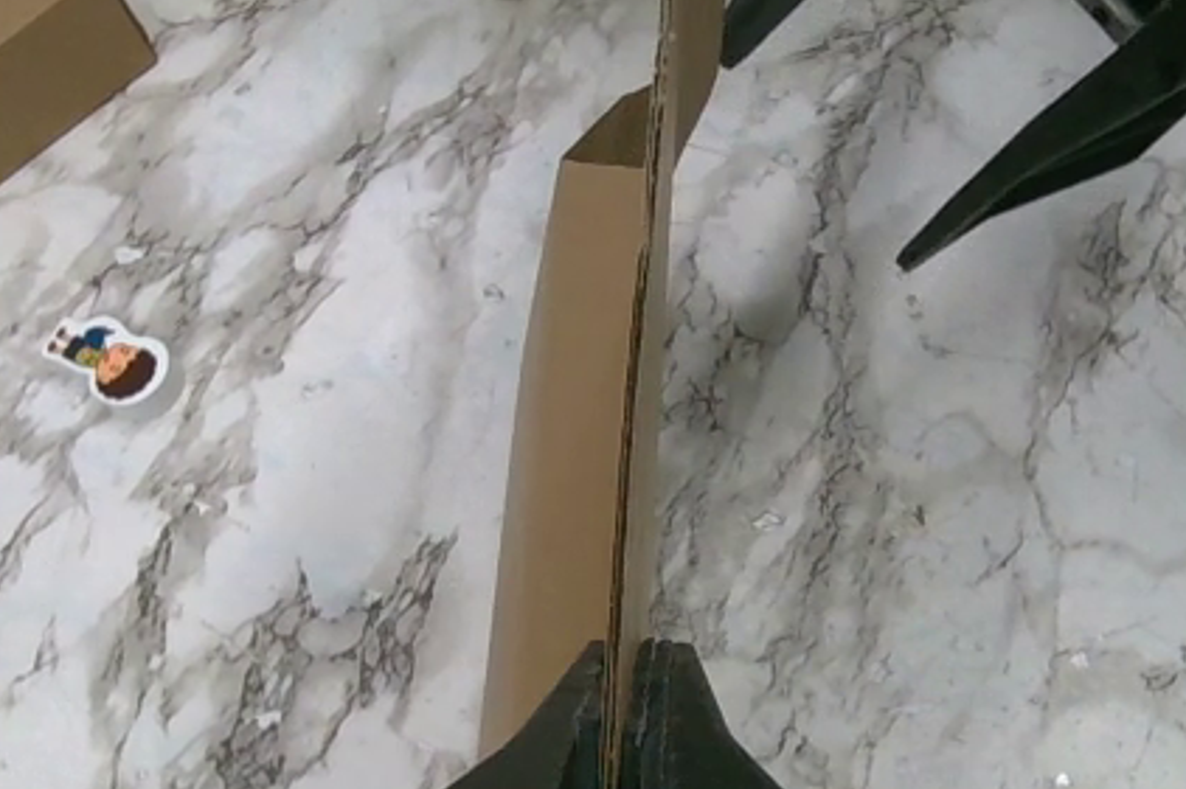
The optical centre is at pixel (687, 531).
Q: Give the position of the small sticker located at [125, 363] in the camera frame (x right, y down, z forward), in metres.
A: -0.213, -0.064, 0.414
